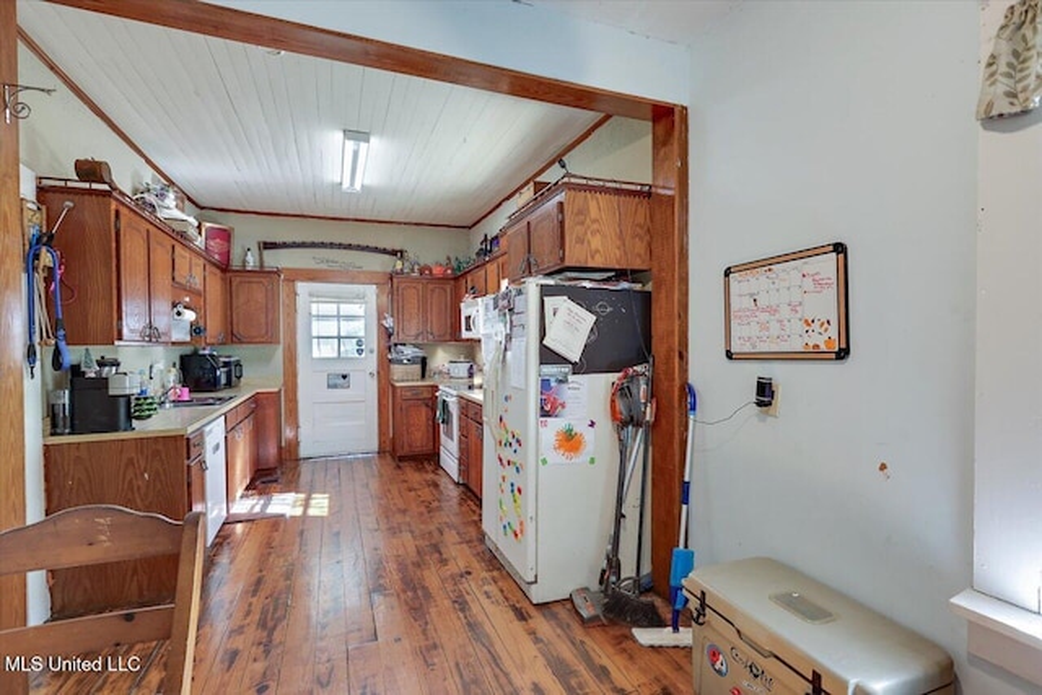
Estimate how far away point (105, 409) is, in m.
2.361
